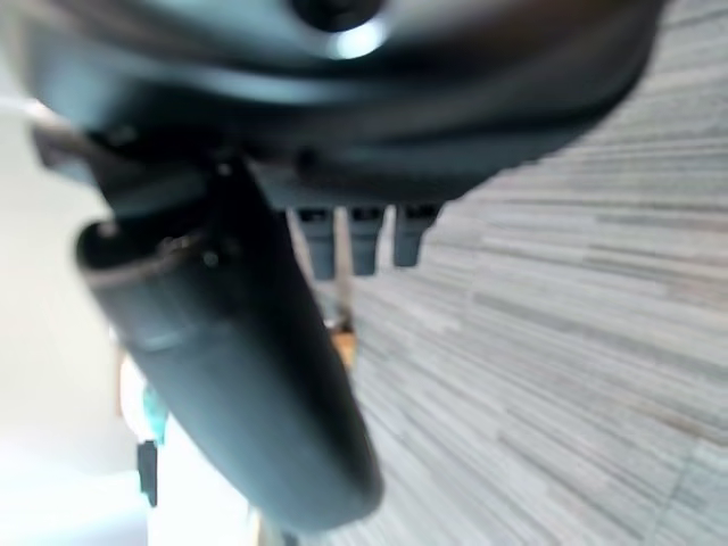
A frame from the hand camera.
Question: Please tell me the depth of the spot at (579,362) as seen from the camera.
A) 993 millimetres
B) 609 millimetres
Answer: B) 609 millimetres

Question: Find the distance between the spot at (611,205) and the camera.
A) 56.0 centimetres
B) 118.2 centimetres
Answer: A) 56.0 centimetres

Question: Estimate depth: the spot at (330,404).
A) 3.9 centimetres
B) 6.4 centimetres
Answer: B) 6.4 centimetres

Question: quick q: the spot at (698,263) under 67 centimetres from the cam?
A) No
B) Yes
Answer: B) Yes

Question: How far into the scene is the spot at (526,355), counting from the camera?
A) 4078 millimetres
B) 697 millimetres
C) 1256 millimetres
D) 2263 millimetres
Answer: B) 697 millimetres

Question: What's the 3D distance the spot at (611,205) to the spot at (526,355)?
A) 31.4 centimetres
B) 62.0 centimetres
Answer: A) 31.4 centimetres

